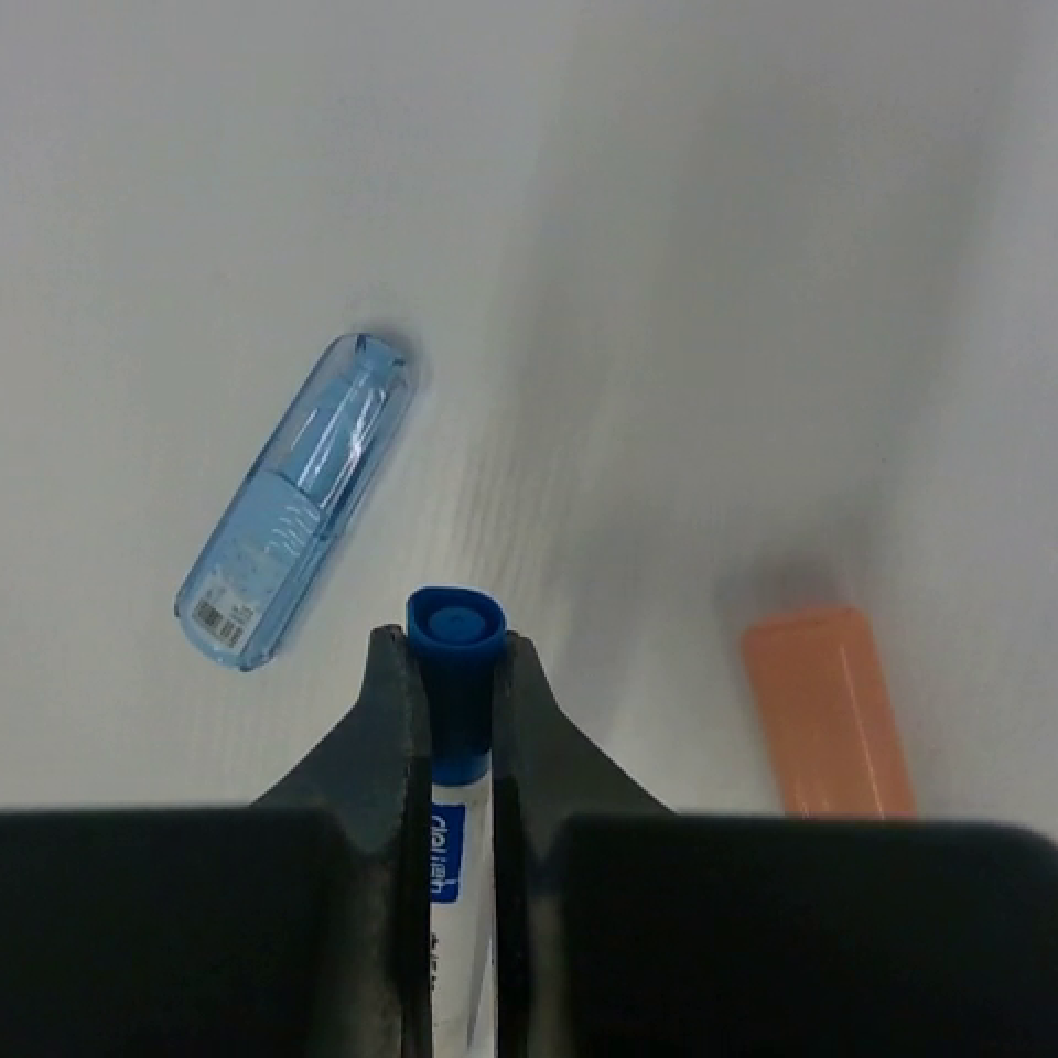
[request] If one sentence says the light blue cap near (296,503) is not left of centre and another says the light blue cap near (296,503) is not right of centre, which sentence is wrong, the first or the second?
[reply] the first
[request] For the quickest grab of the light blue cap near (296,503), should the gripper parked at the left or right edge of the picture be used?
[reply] left
